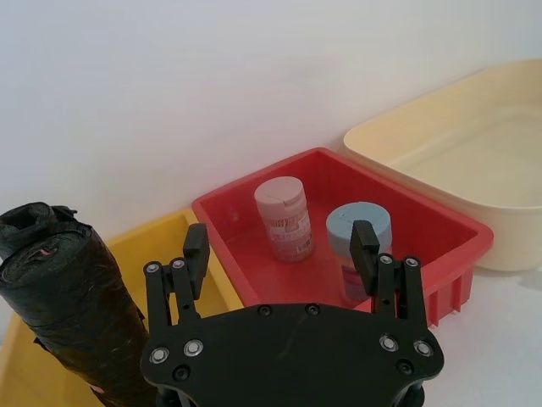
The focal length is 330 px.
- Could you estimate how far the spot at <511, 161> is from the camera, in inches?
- 18.2 inches.
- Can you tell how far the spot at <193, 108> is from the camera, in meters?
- 0.356 meters.
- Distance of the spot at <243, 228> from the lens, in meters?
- 0.425 meters.
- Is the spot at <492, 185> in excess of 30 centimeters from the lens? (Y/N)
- Y.
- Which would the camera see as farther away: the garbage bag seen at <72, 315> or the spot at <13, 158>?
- The spot at <13, 158>.
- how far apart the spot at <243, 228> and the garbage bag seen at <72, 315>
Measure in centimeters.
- 26.3 centimeters.
